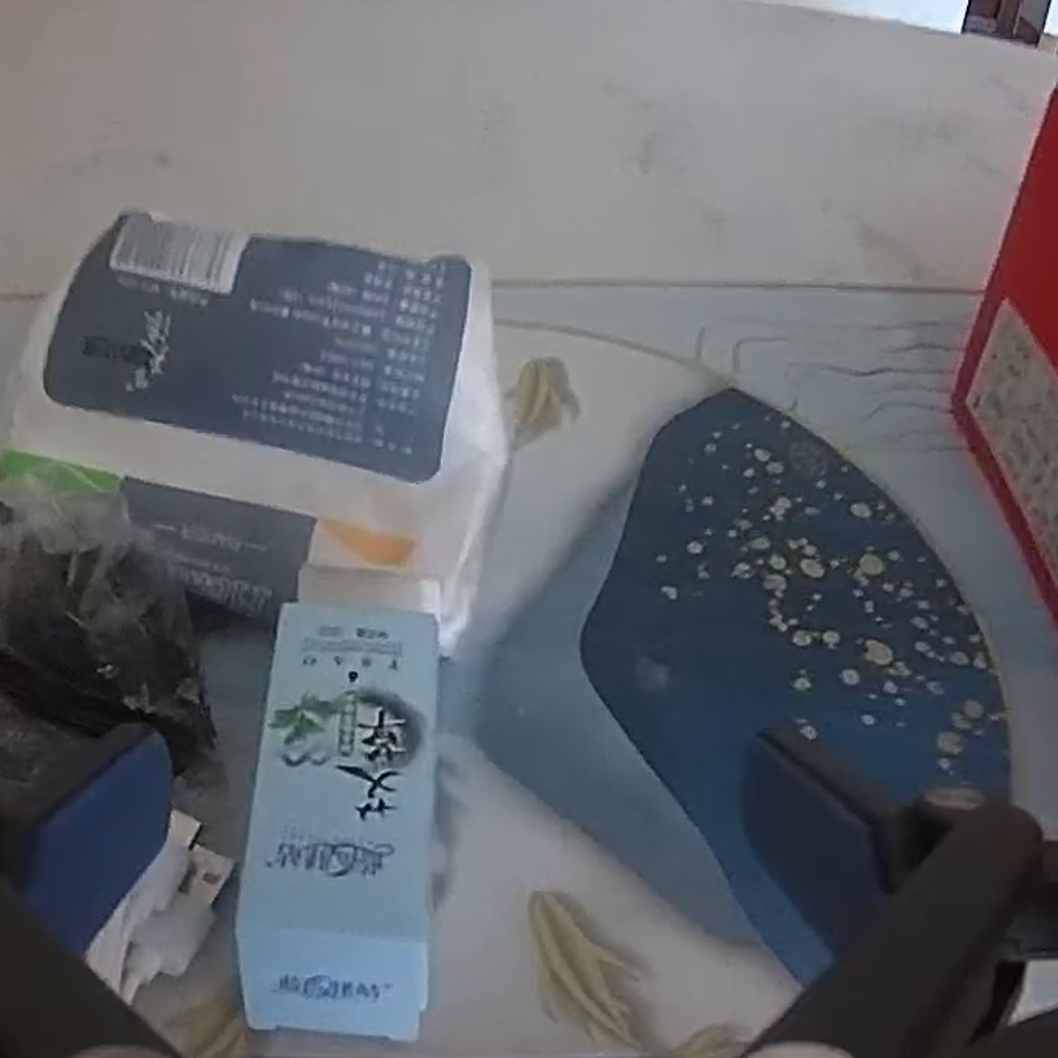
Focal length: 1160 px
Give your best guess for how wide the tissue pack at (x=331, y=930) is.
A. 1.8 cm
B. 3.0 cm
B
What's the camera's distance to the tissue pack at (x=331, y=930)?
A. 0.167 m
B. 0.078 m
A
